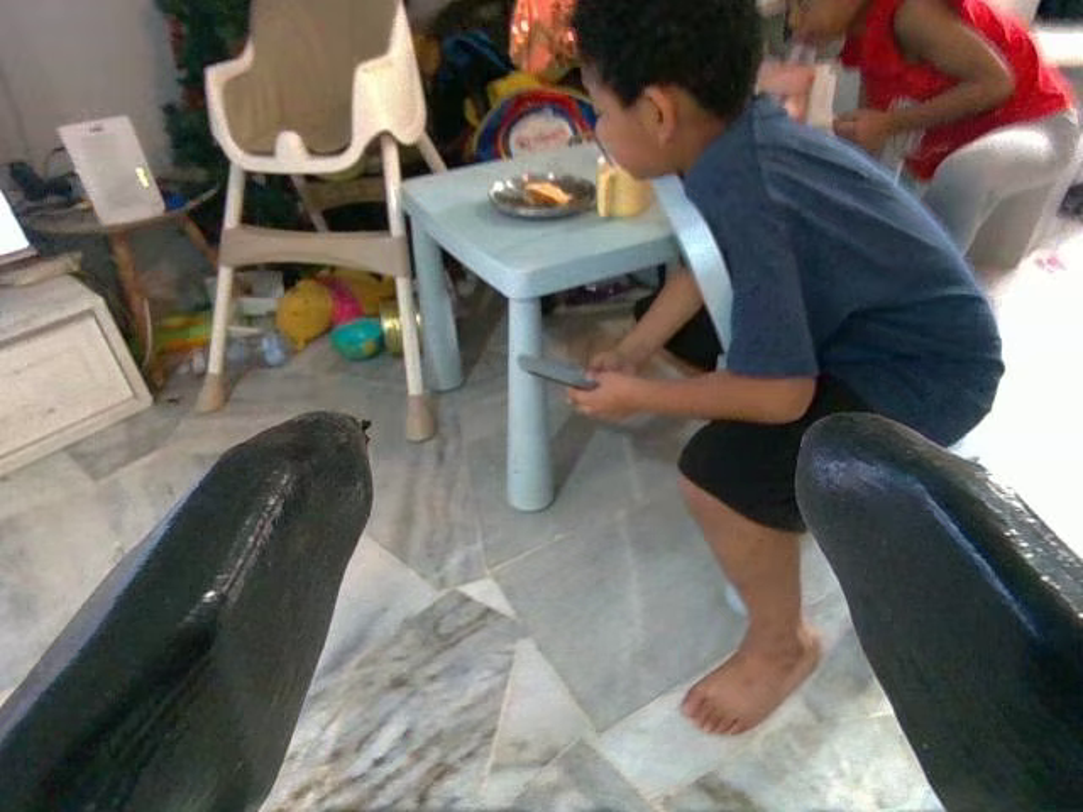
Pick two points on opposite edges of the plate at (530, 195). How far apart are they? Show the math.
Real span ≈ 16.9 cm
Edge pixels: (489, 195), (594, 195)
Apparent span = 594 - 489 = 105 px
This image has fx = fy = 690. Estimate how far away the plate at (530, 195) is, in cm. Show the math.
Depth = focal length * real span / apparent span = 690 * 16.9 / 105 = 111.1 cm
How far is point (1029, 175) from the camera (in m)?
1.020
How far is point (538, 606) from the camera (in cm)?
103.5
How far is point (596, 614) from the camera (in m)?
1.017
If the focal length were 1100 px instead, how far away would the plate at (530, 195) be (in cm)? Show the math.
Depth = focal length * real span / apparent span = 1100 * 16.9 / 105 = 177.0 cm
